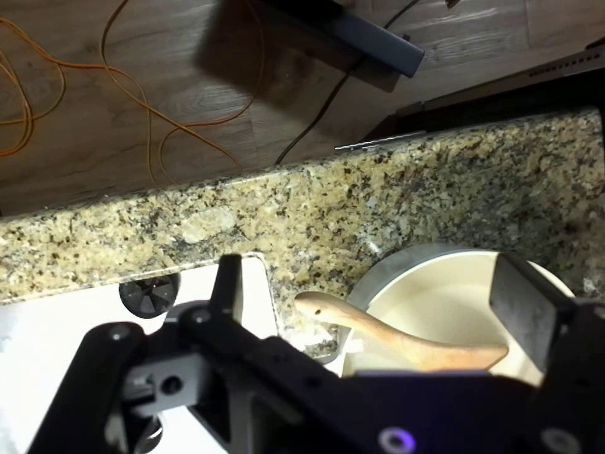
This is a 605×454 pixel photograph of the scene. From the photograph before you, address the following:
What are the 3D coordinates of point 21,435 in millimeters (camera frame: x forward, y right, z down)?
(706, -439, 326)

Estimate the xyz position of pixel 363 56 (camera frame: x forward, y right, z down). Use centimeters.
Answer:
(132.6, 17.4, -48.6)

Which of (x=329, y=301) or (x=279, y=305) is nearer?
(x=329, y=301)

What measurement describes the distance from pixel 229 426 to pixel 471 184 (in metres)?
0.48

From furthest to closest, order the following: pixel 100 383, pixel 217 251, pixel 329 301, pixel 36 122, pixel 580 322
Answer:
pixel 36 122 → pixel 217 251 → pixel 329 301 → pixel 580 322 → pixel 100 383

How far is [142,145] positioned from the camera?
1329 mm

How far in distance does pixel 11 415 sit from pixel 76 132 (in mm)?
859

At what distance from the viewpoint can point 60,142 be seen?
131.4 cm

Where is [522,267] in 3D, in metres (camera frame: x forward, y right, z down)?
(0.147, 0.068, 0.013)

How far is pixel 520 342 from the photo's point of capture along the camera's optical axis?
147 mm

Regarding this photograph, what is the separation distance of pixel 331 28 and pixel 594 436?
1.28 m

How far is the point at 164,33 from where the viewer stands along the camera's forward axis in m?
1.29

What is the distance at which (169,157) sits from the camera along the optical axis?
4.389ft

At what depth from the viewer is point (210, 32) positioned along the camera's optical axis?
129.6 centimetres

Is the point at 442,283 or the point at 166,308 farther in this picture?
the point at 166,308

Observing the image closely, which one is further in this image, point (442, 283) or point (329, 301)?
point (442, 283)

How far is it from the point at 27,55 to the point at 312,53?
0.80 metres

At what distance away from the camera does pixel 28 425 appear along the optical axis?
0.70 metres

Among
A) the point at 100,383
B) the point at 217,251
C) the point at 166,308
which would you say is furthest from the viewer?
the point at 166,308

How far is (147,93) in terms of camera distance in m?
1.31

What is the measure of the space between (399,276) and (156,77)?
1124 millimetres

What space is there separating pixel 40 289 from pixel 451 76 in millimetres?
1213

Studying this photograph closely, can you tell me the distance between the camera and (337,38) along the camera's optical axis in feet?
4.06
